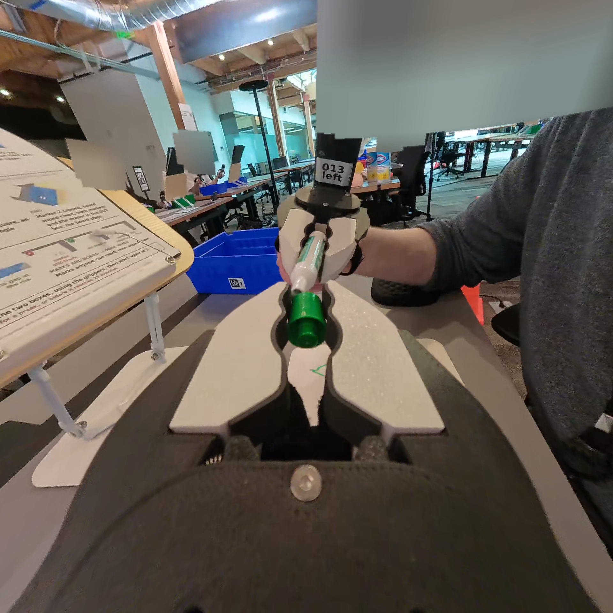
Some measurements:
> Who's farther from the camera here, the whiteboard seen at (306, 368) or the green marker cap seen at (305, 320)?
the whiteboard
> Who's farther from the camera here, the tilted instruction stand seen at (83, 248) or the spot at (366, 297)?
the spot at (366, 297)
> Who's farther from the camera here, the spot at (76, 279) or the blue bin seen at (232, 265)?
the blue bin seen at (232, 265)
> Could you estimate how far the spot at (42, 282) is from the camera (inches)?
about 10.3 in
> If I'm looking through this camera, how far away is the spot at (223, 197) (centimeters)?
about 315.6 cm
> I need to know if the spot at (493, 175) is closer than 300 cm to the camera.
no
